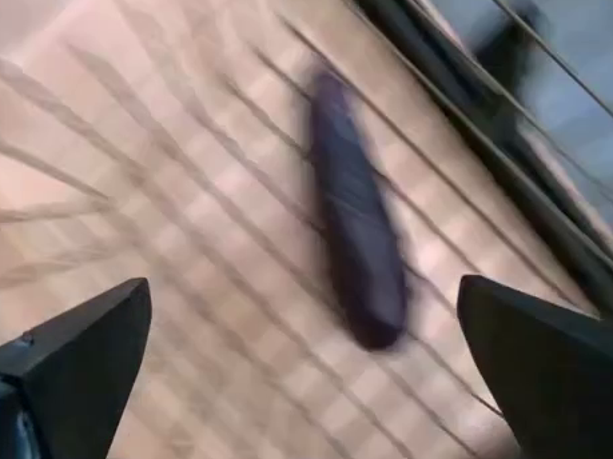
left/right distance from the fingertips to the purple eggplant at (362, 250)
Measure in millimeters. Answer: Right 42 mm
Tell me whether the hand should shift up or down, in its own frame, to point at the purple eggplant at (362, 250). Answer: Down
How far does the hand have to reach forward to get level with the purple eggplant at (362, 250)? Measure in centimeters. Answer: 10 cm
